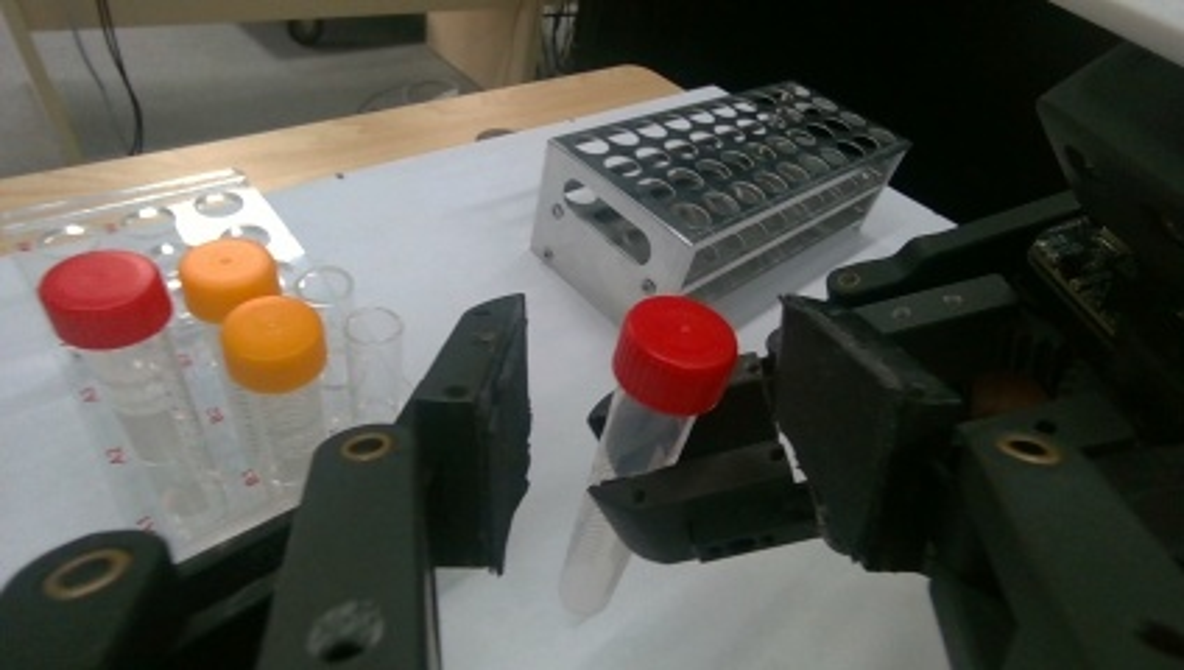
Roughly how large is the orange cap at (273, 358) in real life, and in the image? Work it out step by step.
True span ≈ 2.1 cm
Opposite edges: (273, 297), (273, 392)
Span in pixels = 392 - 297 = 95 px
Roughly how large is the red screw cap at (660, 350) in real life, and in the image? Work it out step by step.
True span ≈ 2.0 cm
Opposite edges: (621, 337), (730, 374)
Span in pixels = √((730 - 621)² + (374 - 337)²) = 115 px
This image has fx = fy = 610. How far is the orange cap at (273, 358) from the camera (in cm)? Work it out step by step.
Distance = focal length × true span / span in pixels = 610 × 2.1 / 95 = 13.5 cm
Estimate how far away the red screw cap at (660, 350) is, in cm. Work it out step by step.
Distance = focal length × true span / span in pixels = 610 × 2.0 / 115 = 10.6 cm
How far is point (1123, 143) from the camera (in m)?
0.09
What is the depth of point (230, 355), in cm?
12.7
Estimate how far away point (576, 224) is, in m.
0.33
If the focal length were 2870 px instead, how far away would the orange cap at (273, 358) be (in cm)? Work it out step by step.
Distance = focal length × true span / span in pixels = 2870 × 2.1 / 95 = 63.4 cm
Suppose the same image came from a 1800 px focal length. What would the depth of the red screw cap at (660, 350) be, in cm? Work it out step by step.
Distance = focal length × true span / span in pixels = 1800 × 2.0 / 115 = 31.3 cm
